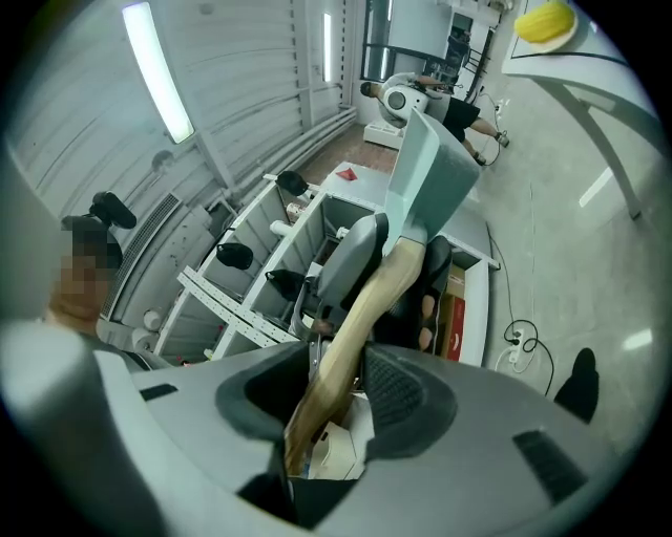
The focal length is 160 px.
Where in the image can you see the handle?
(352, 325)

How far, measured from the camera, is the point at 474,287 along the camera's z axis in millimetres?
837

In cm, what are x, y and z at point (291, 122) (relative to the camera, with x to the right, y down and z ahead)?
(-72.7, -238.0, 203.0)

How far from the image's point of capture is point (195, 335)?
2.894 feet

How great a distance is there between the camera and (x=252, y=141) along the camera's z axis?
1638mm

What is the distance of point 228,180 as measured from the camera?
1418 mm

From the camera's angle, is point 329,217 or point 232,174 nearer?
point 329,217

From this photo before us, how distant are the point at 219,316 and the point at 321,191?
98.5 cm

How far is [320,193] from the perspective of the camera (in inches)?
41.29

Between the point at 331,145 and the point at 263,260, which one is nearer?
the point at 263,260

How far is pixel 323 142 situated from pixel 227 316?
3194 mm

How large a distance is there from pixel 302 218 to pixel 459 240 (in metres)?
1.04

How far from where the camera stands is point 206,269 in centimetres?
80.2

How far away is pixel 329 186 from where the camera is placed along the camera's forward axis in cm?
113.1

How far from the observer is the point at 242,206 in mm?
1581

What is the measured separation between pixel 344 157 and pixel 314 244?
6.695ft

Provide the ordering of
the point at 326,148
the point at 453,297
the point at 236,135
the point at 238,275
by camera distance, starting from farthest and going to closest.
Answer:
the point at 326,148 > the point at 236,135 > the point at 238,275 > the point at 453,297

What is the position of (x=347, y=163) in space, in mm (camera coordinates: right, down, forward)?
(104, -943, 1296)
